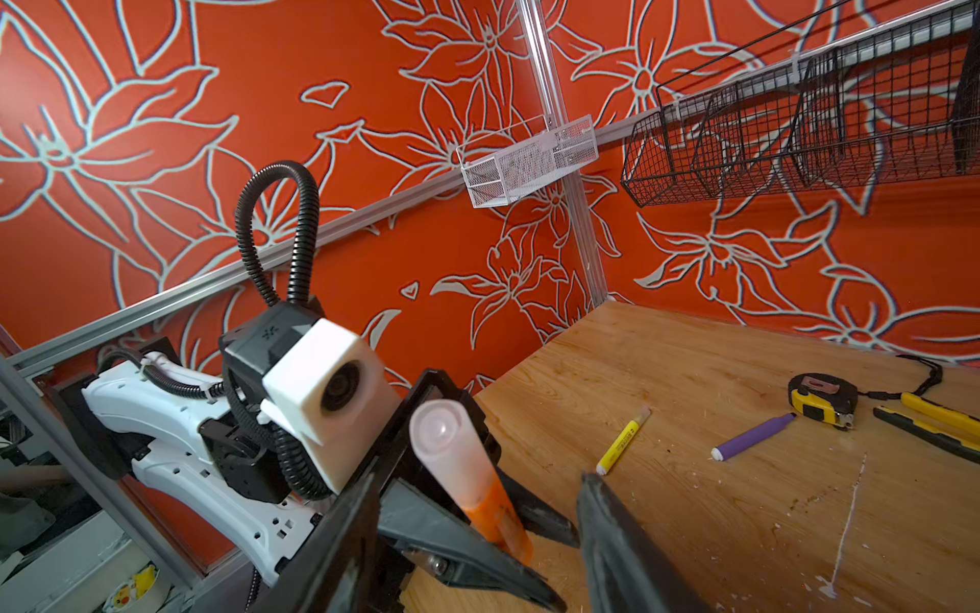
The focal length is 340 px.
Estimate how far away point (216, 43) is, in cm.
53.1
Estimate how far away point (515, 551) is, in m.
0.137
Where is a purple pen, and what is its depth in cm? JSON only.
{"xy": [767, 428], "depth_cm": 44.5}
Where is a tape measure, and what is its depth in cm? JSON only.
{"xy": [822, 394], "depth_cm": 43.6}
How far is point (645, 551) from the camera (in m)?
0.066
